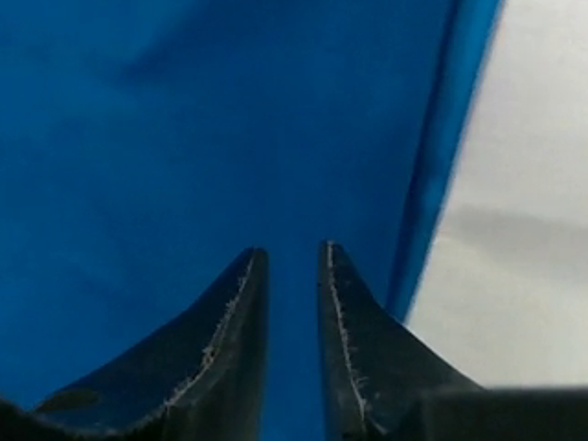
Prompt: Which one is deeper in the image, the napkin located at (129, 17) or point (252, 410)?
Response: That would be the napkin located at (129, 17).

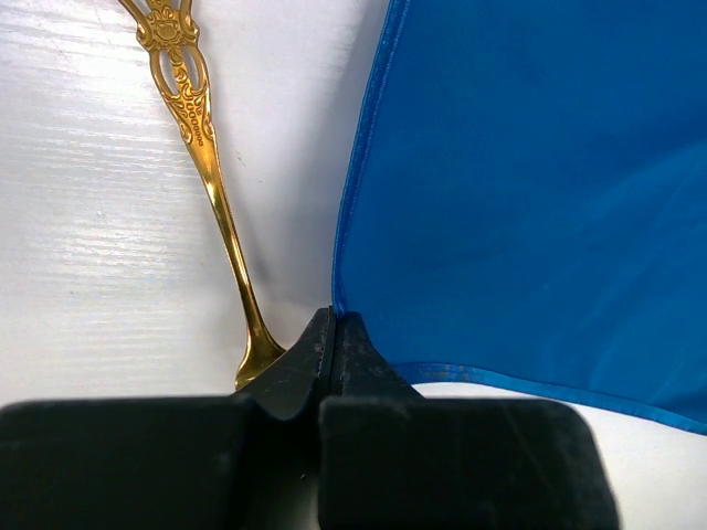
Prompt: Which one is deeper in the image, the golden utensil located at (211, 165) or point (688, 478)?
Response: That would be point (688, 478).

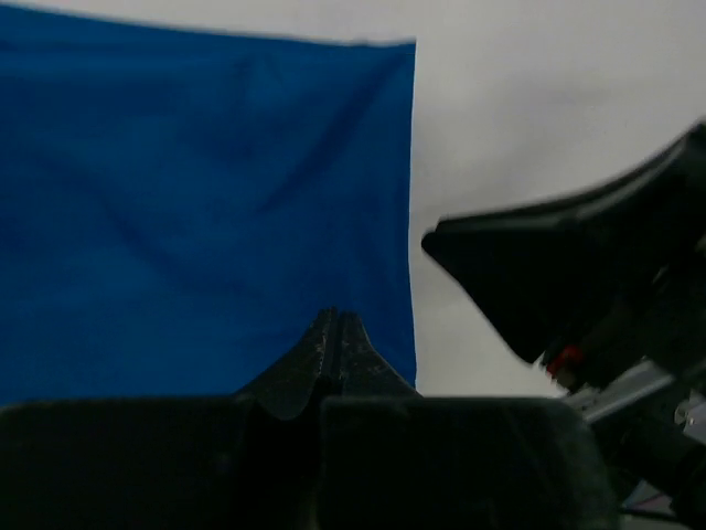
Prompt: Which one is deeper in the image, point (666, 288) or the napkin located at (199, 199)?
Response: That would be the napkin located at (199, 199).

